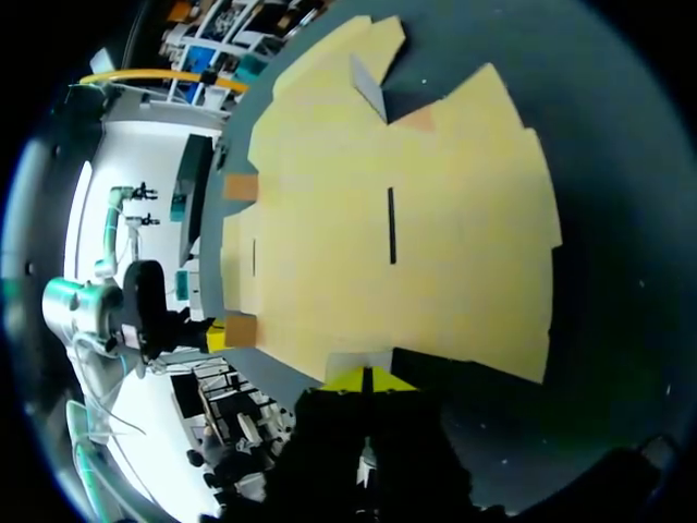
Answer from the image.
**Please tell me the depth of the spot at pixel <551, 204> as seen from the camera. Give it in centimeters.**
about 7.0 cm

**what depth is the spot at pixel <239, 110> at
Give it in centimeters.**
about 42.1 cm

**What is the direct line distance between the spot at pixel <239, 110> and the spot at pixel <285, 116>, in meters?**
about 0.414 m

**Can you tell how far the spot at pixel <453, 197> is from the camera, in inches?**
about 3.9 in

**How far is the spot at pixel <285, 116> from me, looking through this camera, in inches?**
about 8.4 in

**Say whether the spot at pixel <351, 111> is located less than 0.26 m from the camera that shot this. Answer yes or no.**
yes

